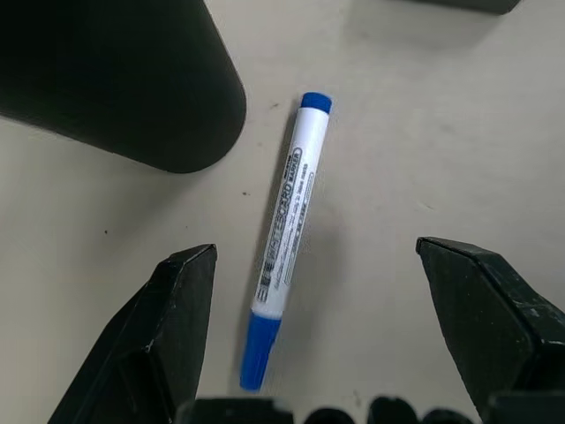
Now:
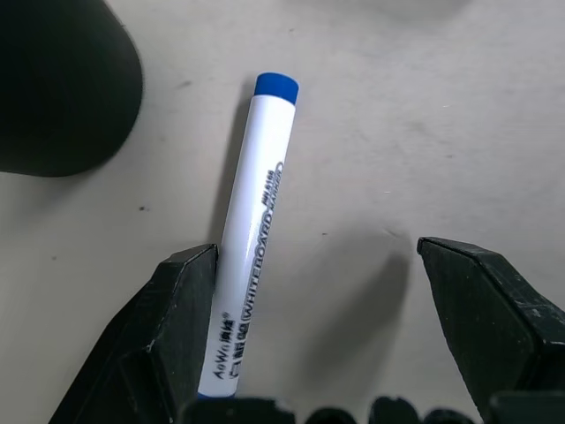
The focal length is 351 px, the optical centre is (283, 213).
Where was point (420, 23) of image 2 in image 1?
[449, 49]
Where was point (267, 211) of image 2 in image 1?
moved
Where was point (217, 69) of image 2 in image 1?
[297, 92]
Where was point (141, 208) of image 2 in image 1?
[244, 193]
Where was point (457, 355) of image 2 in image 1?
on the gripper
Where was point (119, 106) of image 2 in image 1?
[233, 121]
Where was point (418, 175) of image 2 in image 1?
[451, 162]
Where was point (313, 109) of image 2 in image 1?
[368, 117]
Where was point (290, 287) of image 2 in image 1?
[354, 248]
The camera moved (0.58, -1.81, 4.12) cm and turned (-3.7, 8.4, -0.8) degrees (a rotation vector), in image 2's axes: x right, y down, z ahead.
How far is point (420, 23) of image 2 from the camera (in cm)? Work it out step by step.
In image 1: (449, 49)
Lens distortion: small
Without the rotation = (449, 49) rotated by (3.7, -8.4, 0.8) degrees = (396, 33)
Parallax in x = 396 - 420 = -24 px
Pixels from centre = 396 - 283 = 113 px
Depth = (focal length × move right - pixels from centre × move ahead) / parallax = (351 × 0.58 - 113 × 4.12) / (-24) = (203.58 - 465.56) / (-24) = -261.98 / (-24) = 10.9 cm
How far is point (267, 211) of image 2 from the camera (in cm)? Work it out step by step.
In image 1: it moved, so can't triangulate
Estimated depth ≈ 10.3 cm
